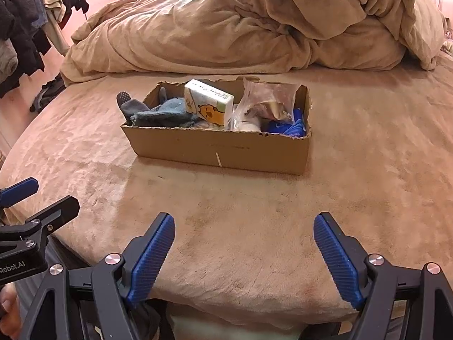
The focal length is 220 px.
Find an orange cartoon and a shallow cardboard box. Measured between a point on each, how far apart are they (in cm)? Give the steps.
Orange cartoon: pixel (212, 114), depth ≈ 27.5 cm
Shallow cardboard box: pixel (223, 147), depth ≈ 26.4 cm
Gap across the image ≈ 4.6 cm
Depth gap = 27.5 − 26.4 = 1.1 cm
Straight-line distance = √(gap across the image² + depth gap²) = √(4.6² + 1.1²) = 4.7 cm
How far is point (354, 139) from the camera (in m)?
0.311
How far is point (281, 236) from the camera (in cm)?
23.1
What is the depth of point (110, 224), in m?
0.259
